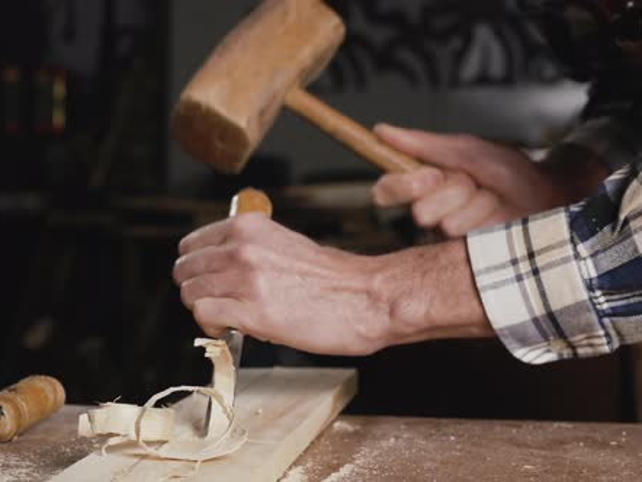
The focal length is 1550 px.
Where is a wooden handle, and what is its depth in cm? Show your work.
Location: (349, 132)
Edges: (288, 95), (411, 170)
Span in the image = sqrt((411 - 288)**2 + (170 - 95)**2) = 144 px
Actual span ~ 15.1 cm
Depth = focal length * actual span / span in the image = 1550 * 15.1 / 144 = 162.5 cm
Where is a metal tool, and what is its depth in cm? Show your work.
Location: (234, 336)
Edges: (205, 434), (254, 190)
Span in the image = sqrt((254 - 205)**2 + (434 - 190)**2) = 249 px
Actual span ~ 22.9 cm
Depth = focal length * actual span / span in the image = 1550 * 22.9 / 249 = 142.6 cm
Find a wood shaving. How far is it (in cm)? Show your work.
Location: (166, 420)
Edges: (82, 436), (233, 402)
Span in the image = sqrt((233 - 82)**2 + (436 - 402)**2) = 155 px
Actual span ~ 12.2 cm
Depth = focal length * actual span / span in the image = 1550 * 12.2 / 155 = 122.0 cm
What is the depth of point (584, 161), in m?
1.73
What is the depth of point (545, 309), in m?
1.31
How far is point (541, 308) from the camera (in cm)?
131.3
